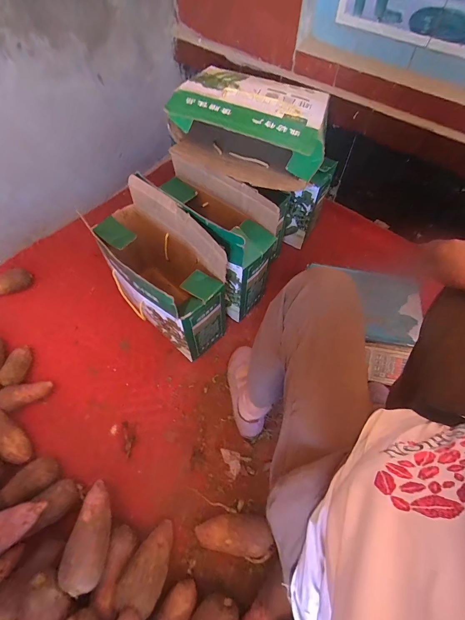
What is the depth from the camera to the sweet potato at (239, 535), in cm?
65.8
